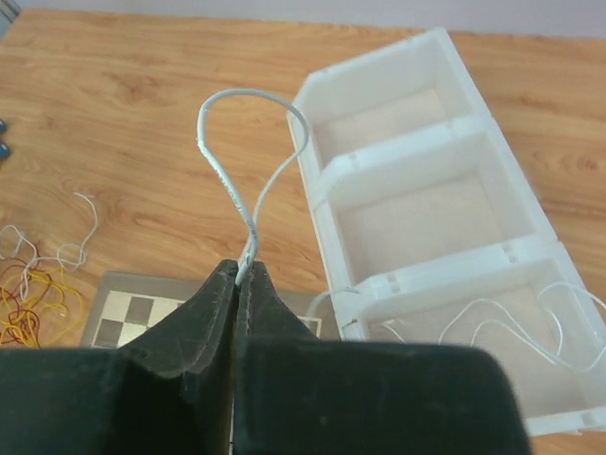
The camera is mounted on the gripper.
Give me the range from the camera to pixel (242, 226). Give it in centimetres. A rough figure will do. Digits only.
51

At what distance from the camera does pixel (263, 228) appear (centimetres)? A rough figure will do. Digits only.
50

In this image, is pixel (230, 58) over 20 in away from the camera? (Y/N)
Y

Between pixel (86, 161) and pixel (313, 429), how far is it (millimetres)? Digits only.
676

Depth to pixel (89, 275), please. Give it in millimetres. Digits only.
530

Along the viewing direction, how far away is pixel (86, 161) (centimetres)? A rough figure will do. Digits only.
61

